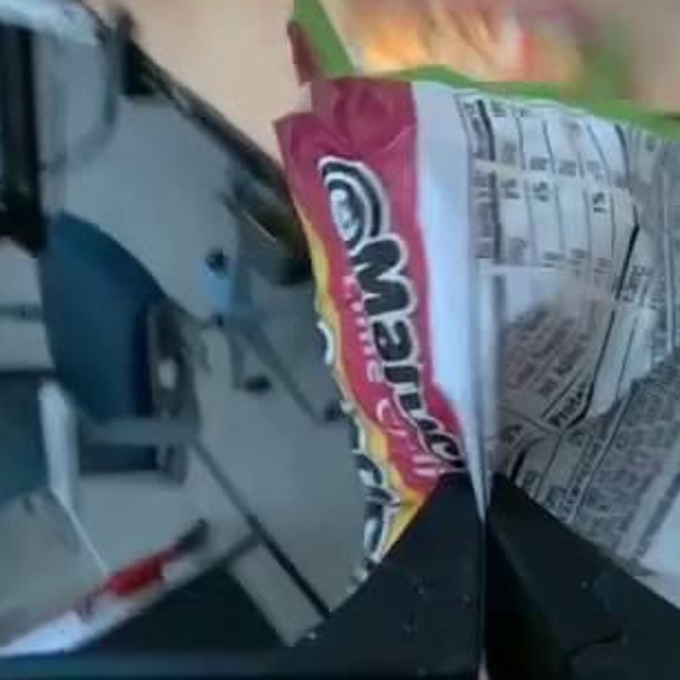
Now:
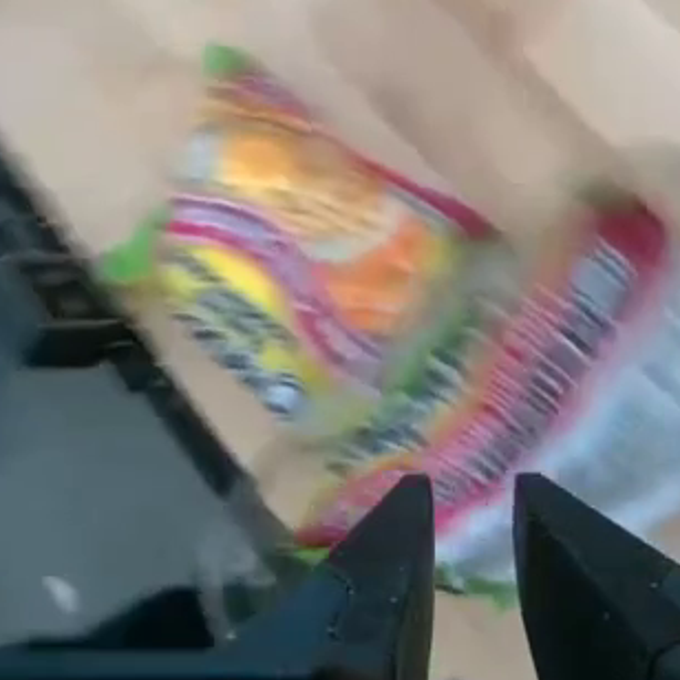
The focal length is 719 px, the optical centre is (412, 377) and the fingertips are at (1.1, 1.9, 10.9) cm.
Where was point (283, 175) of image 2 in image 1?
[416, 42]
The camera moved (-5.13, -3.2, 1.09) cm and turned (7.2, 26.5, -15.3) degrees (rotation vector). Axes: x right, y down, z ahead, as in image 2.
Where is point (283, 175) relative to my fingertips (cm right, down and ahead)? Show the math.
In image 1: (416, 42)
Lens distortion: small
Corrected for the turn = (416, 42) rotated by (-7.2, -26.5, 15.3) degrees = (156, 93)
Disparity in x = 156 - 283 = -127 px
Pixels from centre = 156 - 412 = -256 px
Depth = (focal length · move right - pixels from centre · move ahead) / disparity = (719 · (-5.13) - (-256) · 1.09) / (-127) = (-3688.47 - (-279.04)) / (-127) = -3409.43 / (-127) = 26.8 cm
Right of the camera = (x - centre x) · depth / focal length = (283 - 412) · 26.8 / 719 = -4.8 cm
Down from the camera = (y - centre y) · depth / focal length = (175 - 377) · 26.8 / 719 = -7.5 cm
From the fingertips = (right, down, depth) - fingertips = (-4.8, -7.5, 26.8) - (1.1, 1.9, 10.9) = (-5.9, -9.4, 15.9) cm
Is that point where the fingertips would close? no
